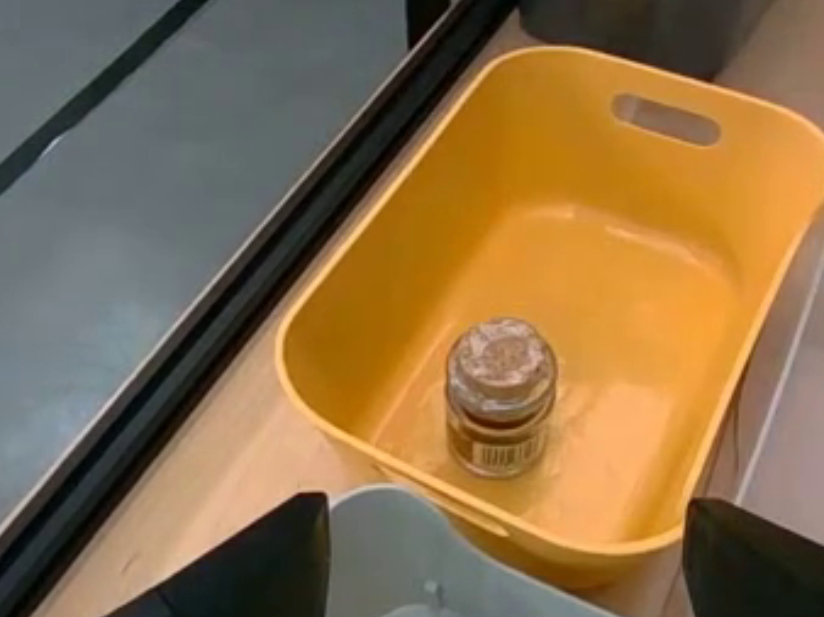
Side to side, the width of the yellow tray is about 163 mm.
